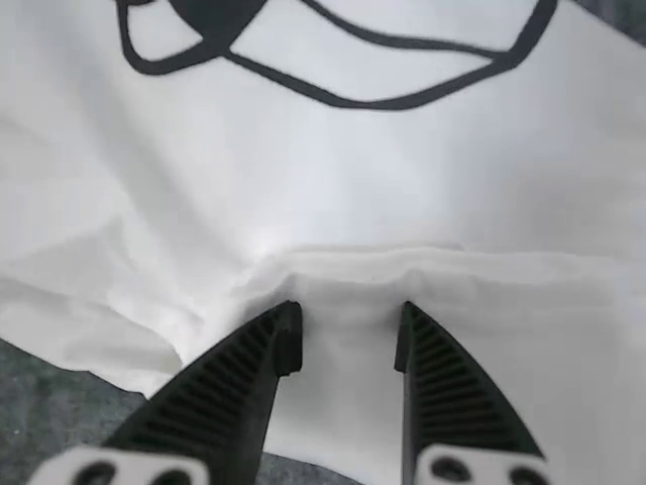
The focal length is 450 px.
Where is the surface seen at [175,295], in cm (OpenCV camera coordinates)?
(-4.4, 1.5, 12.7)

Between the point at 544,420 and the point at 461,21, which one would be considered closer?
the point at 461,21

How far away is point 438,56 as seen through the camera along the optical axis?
11.9cm

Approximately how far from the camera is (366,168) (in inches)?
4.86

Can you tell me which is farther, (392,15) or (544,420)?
(544,420)

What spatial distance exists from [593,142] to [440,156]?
0.04 m

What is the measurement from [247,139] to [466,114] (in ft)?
0.19

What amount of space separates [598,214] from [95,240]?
0.14 meters

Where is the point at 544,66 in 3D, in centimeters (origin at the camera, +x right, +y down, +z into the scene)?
(5.6, -4.6, 12.0)

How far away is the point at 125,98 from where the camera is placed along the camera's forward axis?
0.393 ft

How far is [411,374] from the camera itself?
0.334 feet

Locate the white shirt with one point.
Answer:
[333, 193]

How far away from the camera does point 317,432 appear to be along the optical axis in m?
0.14

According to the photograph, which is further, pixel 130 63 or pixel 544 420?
pixel 544 420

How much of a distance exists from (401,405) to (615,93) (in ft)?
0.34

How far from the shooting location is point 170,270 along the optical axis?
0.13 metres

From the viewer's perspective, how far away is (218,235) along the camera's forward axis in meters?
0.12

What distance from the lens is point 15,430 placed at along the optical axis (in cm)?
13.4
